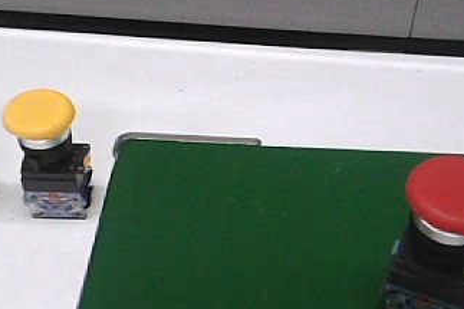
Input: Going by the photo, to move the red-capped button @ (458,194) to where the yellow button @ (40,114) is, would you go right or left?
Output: left
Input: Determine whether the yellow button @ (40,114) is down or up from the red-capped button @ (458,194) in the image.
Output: up
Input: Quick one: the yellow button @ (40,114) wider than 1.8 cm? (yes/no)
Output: yes
